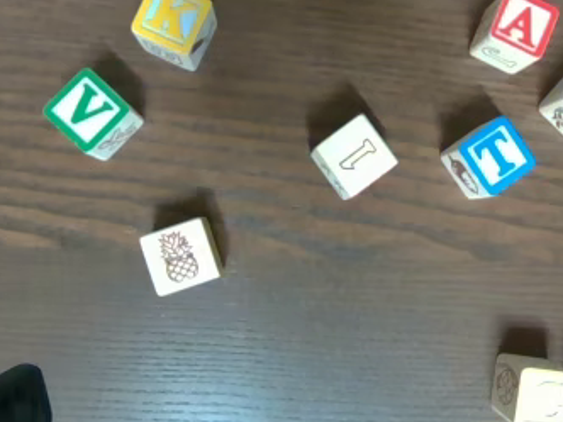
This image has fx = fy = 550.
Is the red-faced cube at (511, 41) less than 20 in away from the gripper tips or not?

yes

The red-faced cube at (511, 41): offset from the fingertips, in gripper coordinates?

4.0 in to the right, 0.9 in up and 8.4 in forward

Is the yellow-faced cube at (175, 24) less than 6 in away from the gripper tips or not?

no

